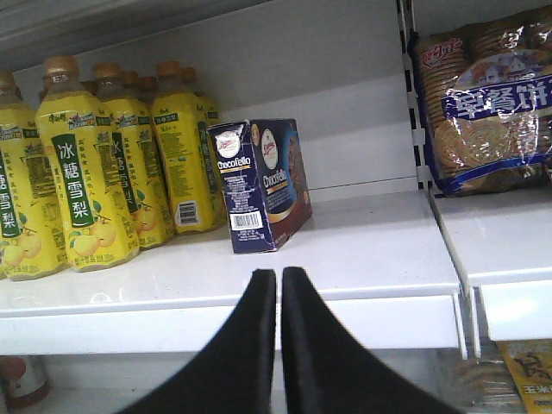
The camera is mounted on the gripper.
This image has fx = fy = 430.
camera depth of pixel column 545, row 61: 43.0 centimeters.
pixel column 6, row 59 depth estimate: 61.8 centimeters.
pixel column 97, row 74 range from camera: 48.0 centimeters.
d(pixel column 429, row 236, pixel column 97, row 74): 39.0 centimeters.
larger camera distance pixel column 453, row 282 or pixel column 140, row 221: Pixel column 140, row 221.
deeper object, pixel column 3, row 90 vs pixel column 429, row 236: Pixel column 3, row 90.
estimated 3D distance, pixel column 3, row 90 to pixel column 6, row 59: 22.9 centimeters.
